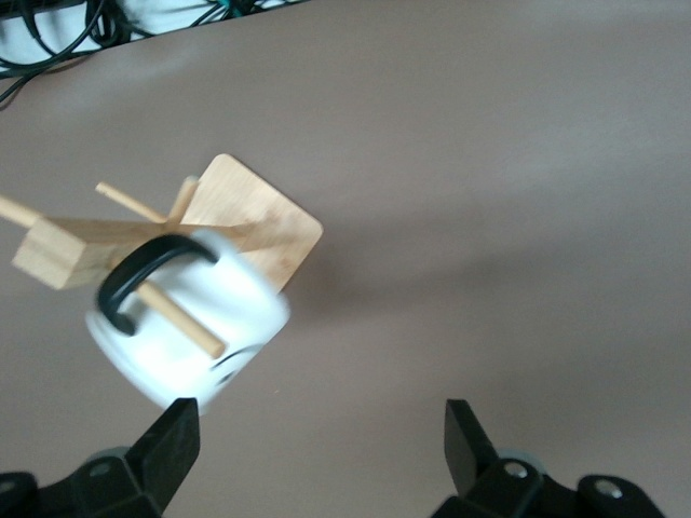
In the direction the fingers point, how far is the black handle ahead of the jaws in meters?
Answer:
0.053 m or so.
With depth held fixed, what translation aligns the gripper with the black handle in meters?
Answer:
It needs 0.082 m left and 0.066 m up.
